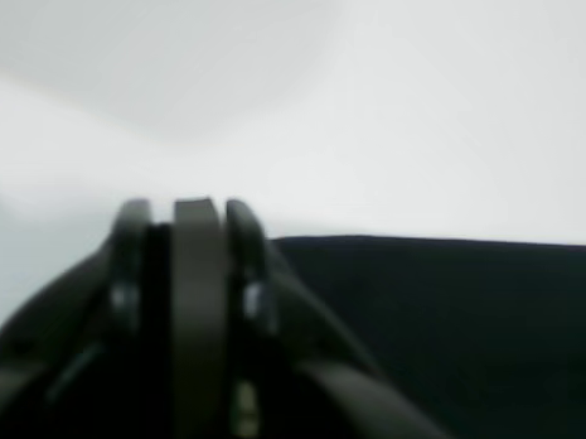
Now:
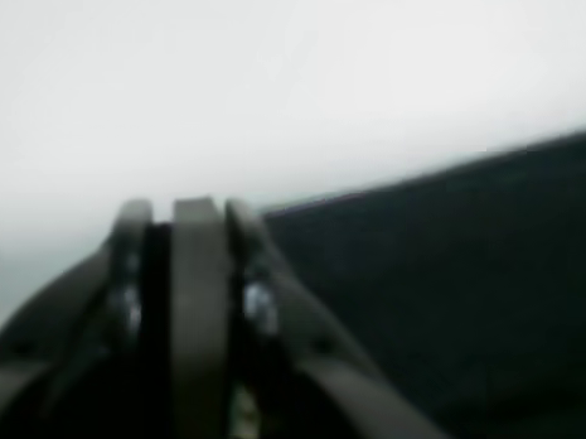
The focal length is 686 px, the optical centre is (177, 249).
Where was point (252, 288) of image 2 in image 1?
on the gripper
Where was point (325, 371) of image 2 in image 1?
on the gripper
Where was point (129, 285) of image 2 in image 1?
on the gripper
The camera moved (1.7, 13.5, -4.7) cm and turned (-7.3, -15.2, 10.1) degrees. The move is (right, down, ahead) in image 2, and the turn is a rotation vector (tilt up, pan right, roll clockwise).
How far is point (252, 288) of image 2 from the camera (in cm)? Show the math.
Match in image 1: it moves with the camera, so can't triangulate
Estimated depth: about 9.8 cm
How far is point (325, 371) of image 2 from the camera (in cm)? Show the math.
Match in image 1: it moves with the camera, so can't triangulate
Estimated depth: about 8.1 cm
